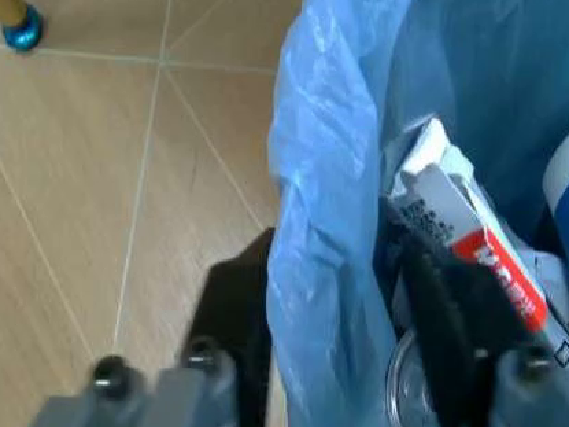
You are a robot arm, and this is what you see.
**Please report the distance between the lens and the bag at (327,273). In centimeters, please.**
10.7 cm.

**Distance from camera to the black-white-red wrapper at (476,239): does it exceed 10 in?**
No.

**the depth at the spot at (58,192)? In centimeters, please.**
37.4 cm.

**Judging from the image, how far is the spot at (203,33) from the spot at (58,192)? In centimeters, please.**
15.4 cm.

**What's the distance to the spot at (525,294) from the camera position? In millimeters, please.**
140 mm.

